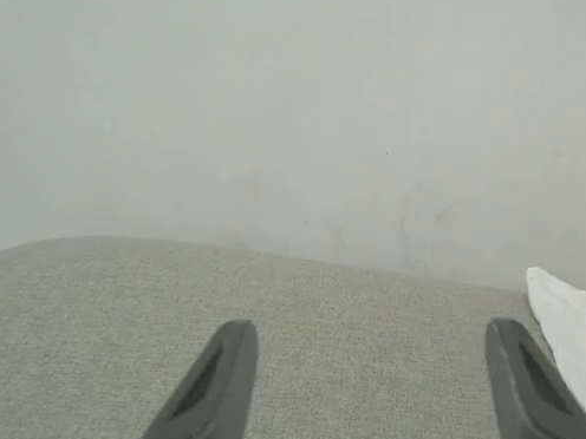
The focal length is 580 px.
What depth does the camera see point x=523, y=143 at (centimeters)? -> 48.1
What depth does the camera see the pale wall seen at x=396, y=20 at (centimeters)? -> 46.6
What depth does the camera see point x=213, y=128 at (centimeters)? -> 53.7
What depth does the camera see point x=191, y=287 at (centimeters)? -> 36.1
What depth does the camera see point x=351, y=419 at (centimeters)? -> 24.7
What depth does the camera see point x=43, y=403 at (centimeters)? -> 26.4
